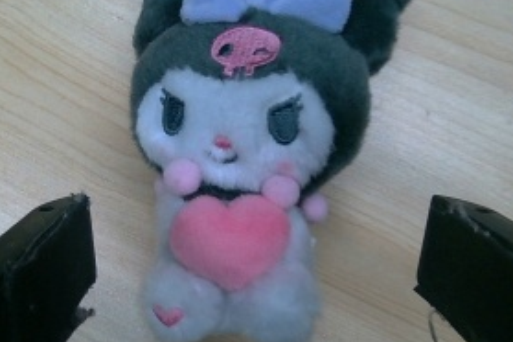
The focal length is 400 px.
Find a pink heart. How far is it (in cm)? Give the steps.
Location: (228, 238)
Opposite edges: (182, 212), (277, 259)
Span in the image = √((277 - 182)² + (259 - 212)²) = 106 px
True span ≈ 2.8 cm
Distance = focal length × true span / span in the image = 400 × 2.8 / 106 = 10.6 cm
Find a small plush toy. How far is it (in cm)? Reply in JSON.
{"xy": [260, 50], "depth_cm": 10.7}
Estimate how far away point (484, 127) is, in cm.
15.6
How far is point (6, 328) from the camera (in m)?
0.06
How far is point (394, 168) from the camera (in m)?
0.15
